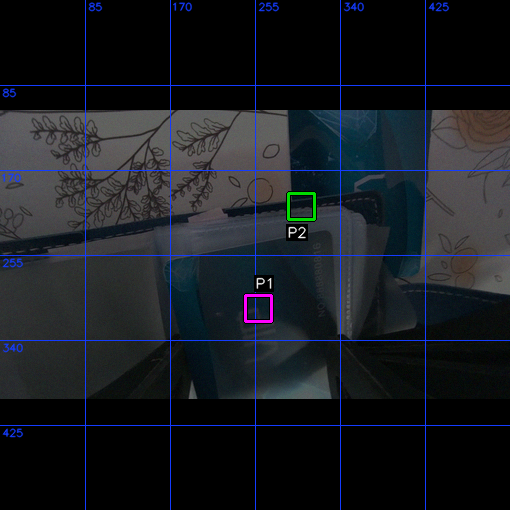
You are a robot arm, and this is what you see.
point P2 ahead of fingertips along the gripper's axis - 2.0 cm.
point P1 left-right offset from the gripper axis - 0.1 cm left.
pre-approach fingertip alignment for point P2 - 1.4 cm right, 4.7 cm up.
